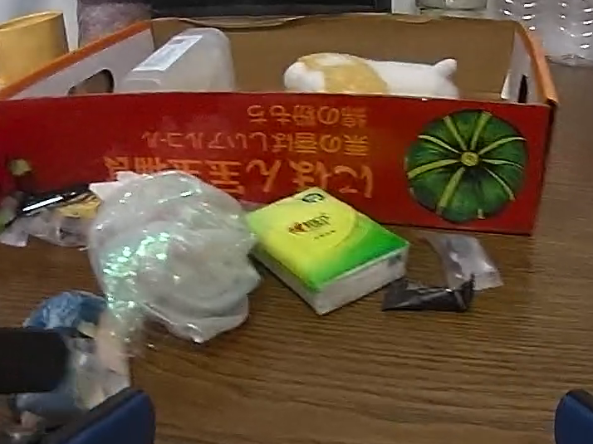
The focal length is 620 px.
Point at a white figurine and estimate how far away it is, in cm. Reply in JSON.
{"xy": [325, 70], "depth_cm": 35.6}
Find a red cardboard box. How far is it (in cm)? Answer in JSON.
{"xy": [463, 161], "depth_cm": 29.2}
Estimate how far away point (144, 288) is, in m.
0.22
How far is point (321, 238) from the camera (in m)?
0.27
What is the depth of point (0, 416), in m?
0.20
